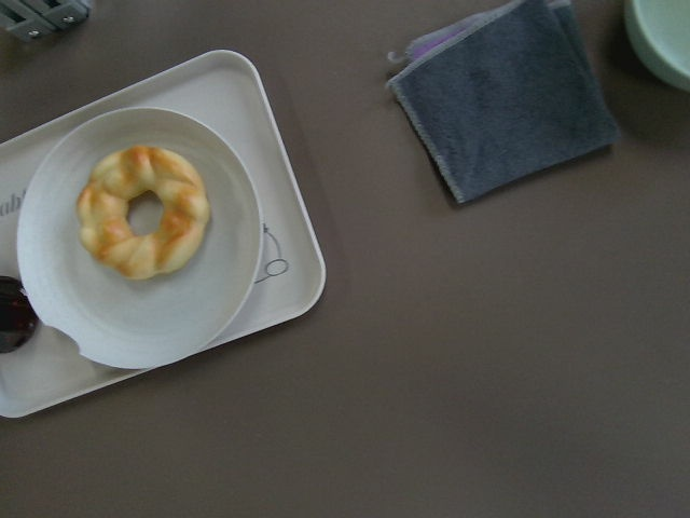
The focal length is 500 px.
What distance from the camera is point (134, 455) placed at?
0.403m

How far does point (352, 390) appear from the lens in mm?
380

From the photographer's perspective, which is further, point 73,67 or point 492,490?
point 73,67

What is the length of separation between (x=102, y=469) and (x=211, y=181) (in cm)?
25.1

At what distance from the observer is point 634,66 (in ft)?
1.172

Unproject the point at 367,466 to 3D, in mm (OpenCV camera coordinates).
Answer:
(16, 158, 377)

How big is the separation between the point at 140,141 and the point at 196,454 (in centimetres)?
25.1

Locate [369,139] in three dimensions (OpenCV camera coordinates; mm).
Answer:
(18, -91, 384)

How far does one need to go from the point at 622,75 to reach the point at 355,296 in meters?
0.252

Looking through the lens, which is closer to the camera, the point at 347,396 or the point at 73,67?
the point at 347,396

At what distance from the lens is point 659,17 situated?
323 millimetres

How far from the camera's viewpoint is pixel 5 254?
0.422 m

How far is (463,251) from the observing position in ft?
1.219

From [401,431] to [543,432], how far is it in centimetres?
10.2

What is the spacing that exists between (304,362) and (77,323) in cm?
18.1

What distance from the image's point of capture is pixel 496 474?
0.363 meters

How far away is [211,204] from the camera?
395 millimetres

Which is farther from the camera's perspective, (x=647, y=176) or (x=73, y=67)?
(x=73, y=67)

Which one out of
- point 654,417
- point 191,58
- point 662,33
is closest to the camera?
point 662,33

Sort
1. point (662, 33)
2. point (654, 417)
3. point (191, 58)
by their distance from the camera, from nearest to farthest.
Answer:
point (662, 33) → point (654, 417) → point (191, 58)

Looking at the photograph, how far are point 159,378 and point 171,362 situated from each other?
0.038 metres

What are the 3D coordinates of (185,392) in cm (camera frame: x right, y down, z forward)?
(-12.8, 10.8, 39.8)

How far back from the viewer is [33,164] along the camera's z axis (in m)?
0.421
